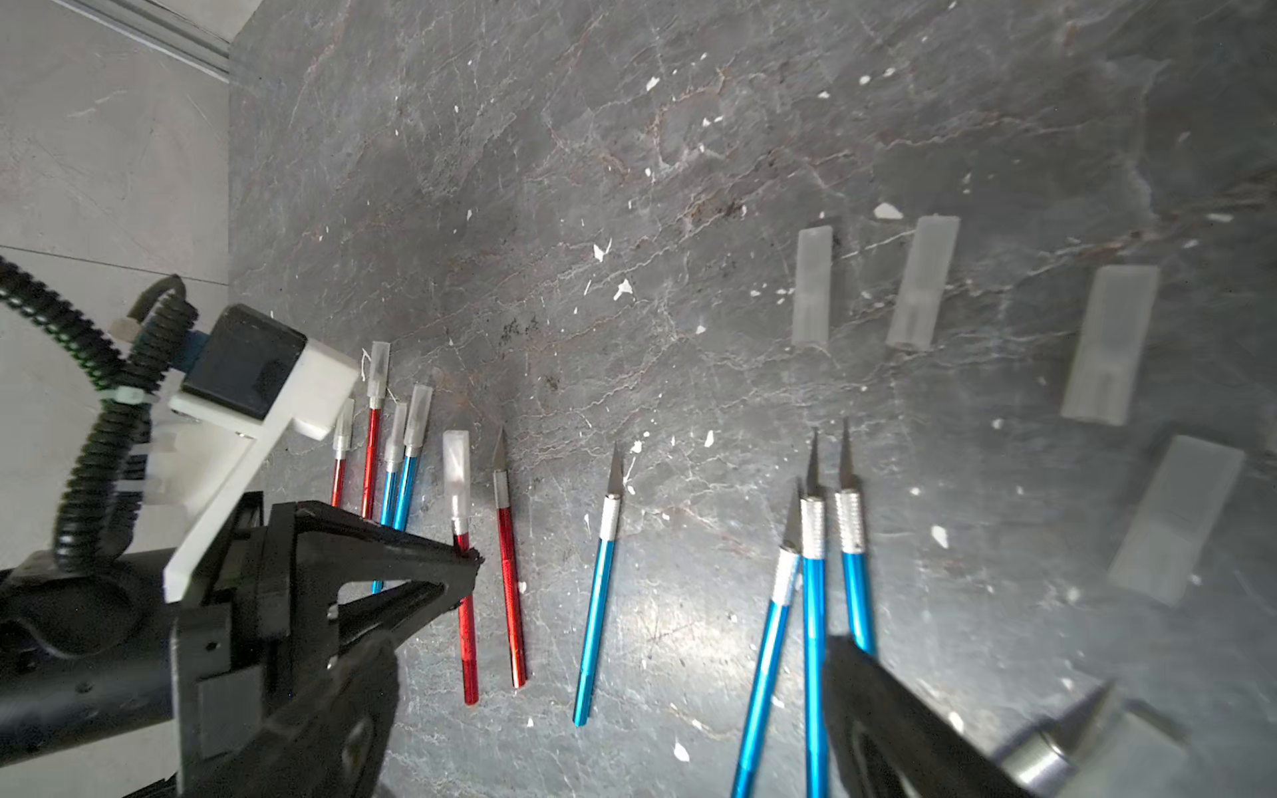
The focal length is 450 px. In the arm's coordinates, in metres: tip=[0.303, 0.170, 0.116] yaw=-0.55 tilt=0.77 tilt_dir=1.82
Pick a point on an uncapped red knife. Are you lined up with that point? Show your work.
Uncapped red knife: pixel (510, 588)
Spot straight below the gripper: (766, 543)
Gap right in the image ≈ -0.145 m
Gap up in the image ≈ -0.044 m
Image right, in the arm's axes = (cos(yaw), sin(yaw)) = (cos(-0.55), sin(-0.55)) = (0.853, -0.523)
Image up, in the arm's axes = (-sin(yaw), cos(yaw)) = (0.523, 0.853)
Move = gap right × image right + gap up × image up = -0.145 × (0.853, -0.523) + (-0.044) × (0.523, 0.853) = (-0.147, 0.038) m
Target = tip + move = (0.303, 0.170) + (-0.147, 0.038) = (0.156, 0.208) m
Distance to move = √((-0.147)² + 0.038²) = 0.152 m
Lined up (within 0.02 m)? 0.152 ≥ 0.02, so no
